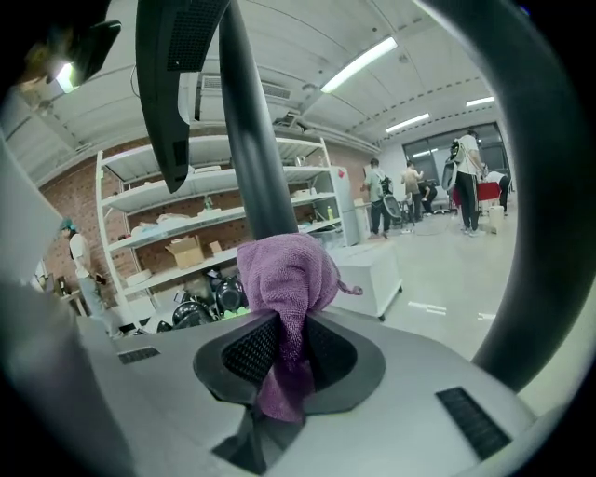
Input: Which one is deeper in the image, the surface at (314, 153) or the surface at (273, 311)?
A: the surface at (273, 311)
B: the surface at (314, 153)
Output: B
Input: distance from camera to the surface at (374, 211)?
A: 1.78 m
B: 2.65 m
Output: B
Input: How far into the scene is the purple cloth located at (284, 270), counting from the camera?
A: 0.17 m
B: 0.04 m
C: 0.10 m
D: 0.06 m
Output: C
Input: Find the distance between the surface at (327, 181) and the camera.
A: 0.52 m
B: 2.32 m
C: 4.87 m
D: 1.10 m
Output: B
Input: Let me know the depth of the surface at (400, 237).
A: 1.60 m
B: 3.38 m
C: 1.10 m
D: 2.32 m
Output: D
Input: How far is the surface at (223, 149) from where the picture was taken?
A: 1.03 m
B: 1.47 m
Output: B
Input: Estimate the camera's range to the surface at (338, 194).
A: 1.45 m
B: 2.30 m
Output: B
